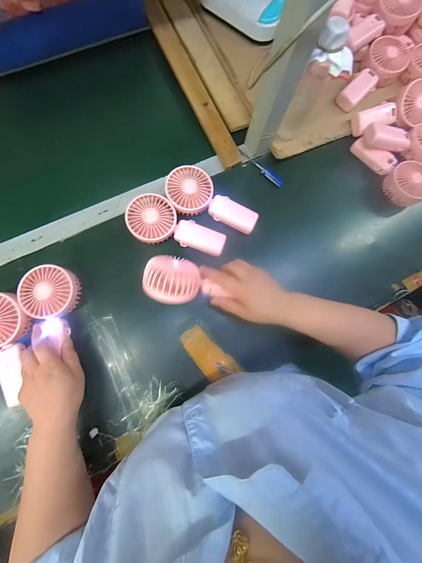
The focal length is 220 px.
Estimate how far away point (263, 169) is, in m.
0.461
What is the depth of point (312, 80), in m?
0.356
